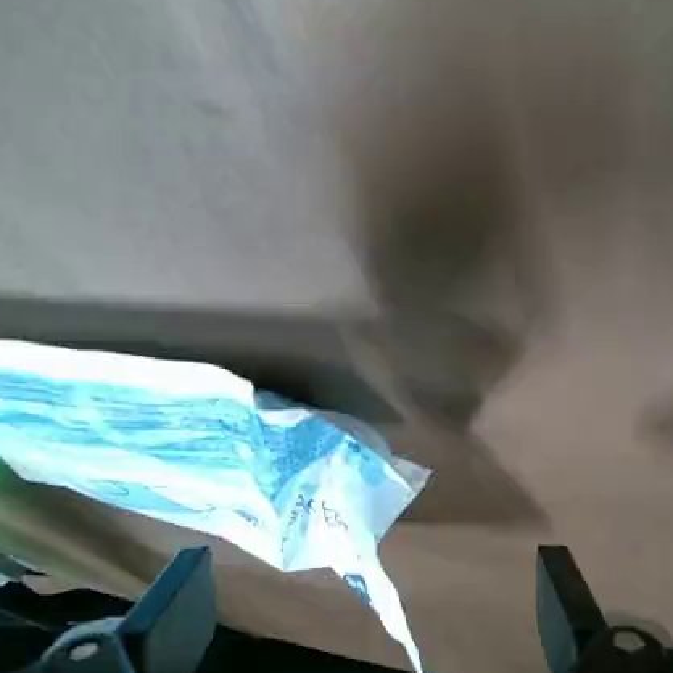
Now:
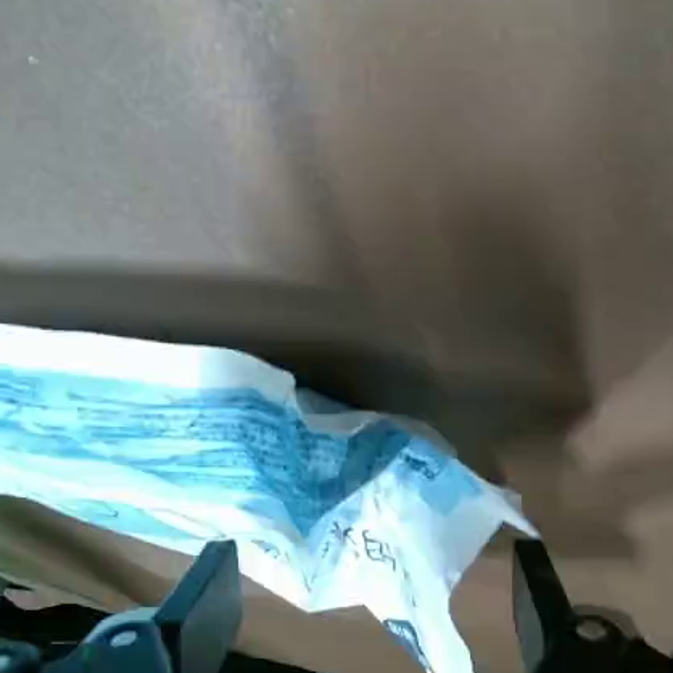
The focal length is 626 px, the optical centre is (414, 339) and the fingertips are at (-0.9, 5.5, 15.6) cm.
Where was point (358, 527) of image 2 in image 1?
[317, 498]
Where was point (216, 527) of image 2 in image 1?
[204, 499]
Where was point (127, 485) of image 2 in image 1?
[137, 468]
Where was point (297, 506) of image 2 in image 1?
[262, 480]
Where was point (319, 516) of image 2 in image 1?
[279, 488]
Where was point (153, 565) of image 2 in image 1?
[157, 544]
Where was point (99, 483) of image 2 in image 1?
[114, 467]
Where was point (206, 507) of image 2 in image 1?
[197, 483]
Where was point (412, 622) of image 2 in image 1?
[362, 574]
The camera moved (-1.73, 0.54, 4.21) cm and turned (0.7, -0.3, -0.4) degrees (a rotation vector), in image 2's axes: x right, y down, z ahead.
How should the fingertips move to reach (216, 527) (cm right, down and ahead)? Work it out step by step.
Match in image 1: (204, 499)
Lens distortion: small
Without the rotation = (204, 499) rotated by (-0.7, 0.3, 0.4) degrees = (206, 505)
Shift in y = 505 - 527 = -22 px
Pixels from centre = 505 - 339 = 166 px
Depth = (focal length * move down - pixels from centre * move ahead) / shift = (626 * 0.54 - 166 * 4.21) / (-22) = (338.04 - 698.86) / (-22) = -360.82 / (-22) = 16.4 cm
Right of the camera = (x - centre x) * depth / focal length = (216 - 414) * 16.4 / 626 = -5.2 cm
Down from the camera = (y - centre y) * depth / focal length = (527 - 339) * 16.4 / 626 = 4.9 cm
Offset = (right, down, depth) - fingertips = (-5.2, 4.9, 16.4) - (-0.9, 5.5, 15.6) = (-4.3, -0.6, 0.8) cm
Between the fingers? maybe
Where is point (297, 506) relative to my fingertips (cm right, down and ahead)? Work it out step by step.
Match in image 1: (262, 480)
Lens distortion: small
Without the rotation = (262, 480) rotated by (-0.7, 0.3, 0.4) degrees = (264, 487)
Shift in x = 264 - 297 = -33 px
Pixels from centre = 264 - 414 = -150 px
Depth = (focal length * move right - pixels from centre * move ahead) / shift = (626 * (-1.73) - (-150) * 4.21) / (-33) = (-1082.98 - (-631.5)) / (-33) = -451.48 / (-33) = 13.7 cm
Right of the camera = (x - centre x) * depth / focal length = (297 - 414) * 13.7 / 626 = -2.6 cm
Down from the camera = (y - centre y) * depth / focal length = (506 - 339) * 13.7 / 626 = 3.7 cm
Offset = (right, down, depth) - fingertips = (-2.6, 3.7, 13.7) - (-0.9, 5.5, 15.6) = (-1.7, -1.8, -1.9) cm
Between the fingers? no
